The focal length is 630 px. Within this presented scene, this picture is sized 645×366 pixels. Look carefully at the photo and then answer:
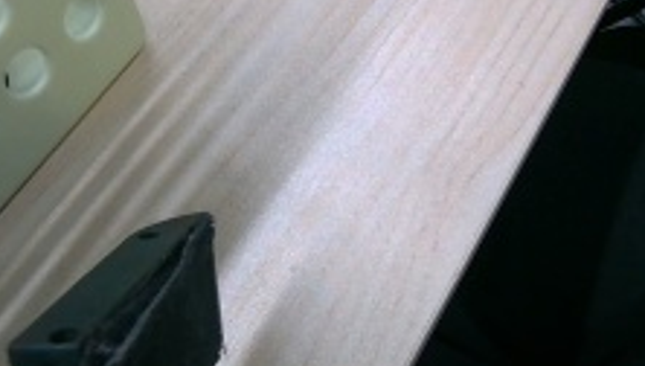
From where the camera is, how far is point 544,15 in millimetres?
146

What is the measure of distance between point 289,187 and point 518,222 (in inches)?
6.07

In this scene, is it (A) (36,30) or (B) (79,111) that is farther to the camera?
(B) (79,111)

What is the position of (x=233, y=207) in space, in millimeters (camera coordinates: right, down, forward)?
(-17, 5, 129)

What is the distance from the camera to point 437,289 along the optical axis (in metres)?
0.118

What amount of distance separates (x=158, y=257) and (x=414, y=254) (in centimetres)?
5.8

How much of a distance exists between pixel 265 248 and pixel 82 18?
56 mm

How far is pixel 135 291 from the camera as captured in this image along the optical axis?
0.231ft

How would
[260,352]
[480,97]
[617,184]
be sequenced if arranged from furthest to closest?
[617,184] → [480,97] → [260,352]

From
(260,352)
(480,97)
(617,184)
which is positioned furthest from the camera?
(617,184)

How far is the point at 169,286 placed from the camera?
0.245ft

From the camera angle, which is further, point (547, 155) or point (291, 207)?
point (547, 155)

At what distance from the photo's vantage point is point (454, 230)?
0.123m

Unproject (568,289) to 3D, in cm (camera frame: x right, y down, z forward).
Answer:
(9.8, 4.2, 24.1)

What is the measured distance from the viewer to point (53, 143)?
136 millimetres

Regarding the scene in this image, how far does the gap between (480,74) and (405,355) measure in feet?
0.216

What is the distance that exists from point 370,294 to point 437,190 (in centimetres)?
2.6

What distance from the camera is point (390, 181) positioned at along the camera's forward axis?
12.9 centimetres

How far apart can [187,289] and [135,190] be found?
0.187 ft

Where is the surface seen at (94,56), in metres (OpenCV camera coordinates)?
(-0.045, -0.025, 0.133)

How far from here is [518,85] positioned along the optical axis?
13.8 cm

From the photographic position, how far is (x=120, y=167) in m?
0.135
